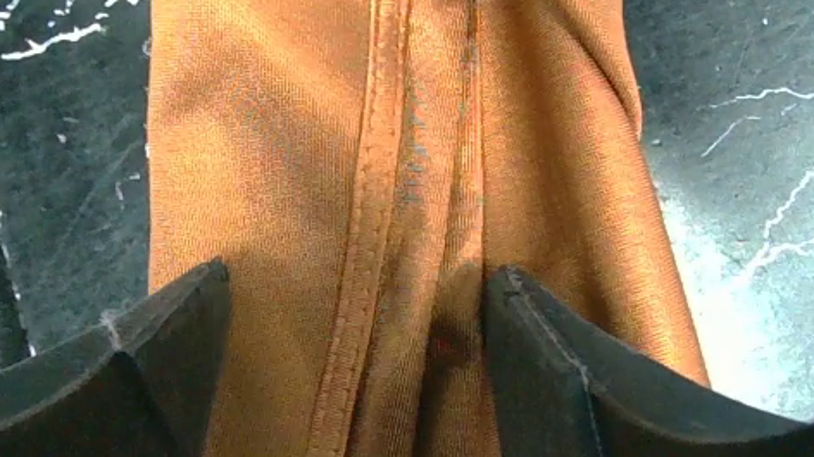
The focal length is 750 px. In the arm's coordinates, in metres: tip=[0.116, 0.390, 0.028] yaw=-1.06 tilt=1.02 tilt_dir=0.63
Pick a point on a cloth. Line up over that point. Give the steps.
Cloth: at (395, 111)
Spot straight below the gripper: (349, 280)
Offset right in the image ~ 0.010 m
Offset up in the image ~ 0.032 m
Image right, in the arm's axes = (cos(yaw), sin(yaw)) = (cos(-1.06), sin(-1.06)) = (0.489, -0.872)
Image up, in the arm's axes = (-sin(yaw), cos(yaw)) = (0.872, 0.489)
Move = offset right * image right + offset up * image up = 0.010 * (0.489, -0.872) + 0.032 * (0.872, 0.489) = (0.033, 0.007) m
New position = tip + move = (0.116, 0.390) + (0.033, 0.007) = (0.149, 0.397) m
Distance to move = sqrt(0.033**2 + 0.007**2) = 0.034 m
Already lined up (within 0.02 m)? 0.034 >= 0.02, so no
